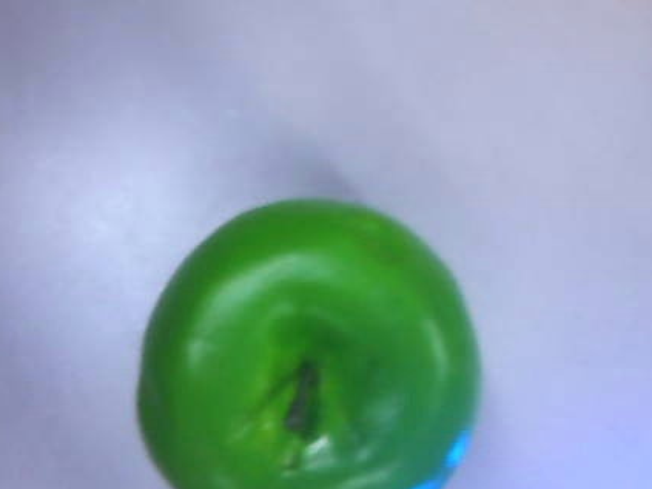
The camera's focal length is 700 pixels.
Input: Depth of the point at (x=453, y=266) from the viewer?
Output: Roughly 0.217 m.
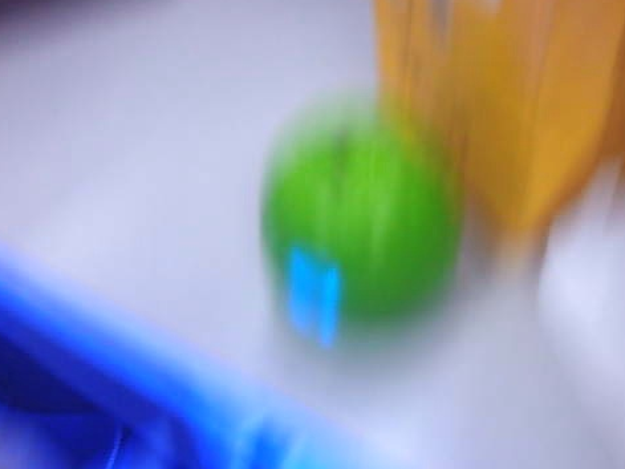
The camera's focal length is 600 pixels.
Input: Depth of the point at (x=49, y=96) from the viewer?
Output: Roughly 0.393 m.
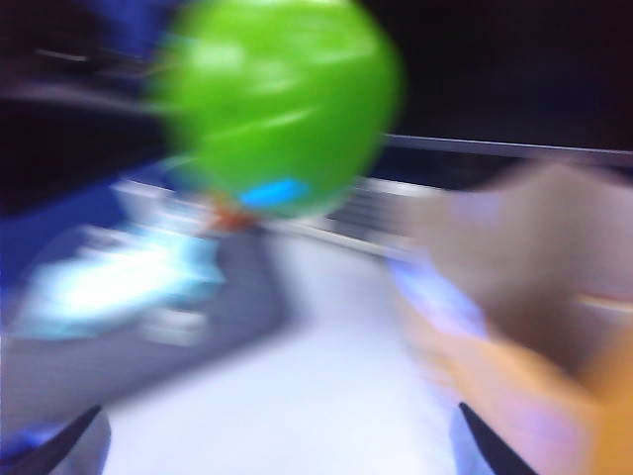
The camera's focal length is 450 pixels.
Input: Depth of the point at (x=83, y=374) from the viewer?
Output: Roughly 0.542 m.
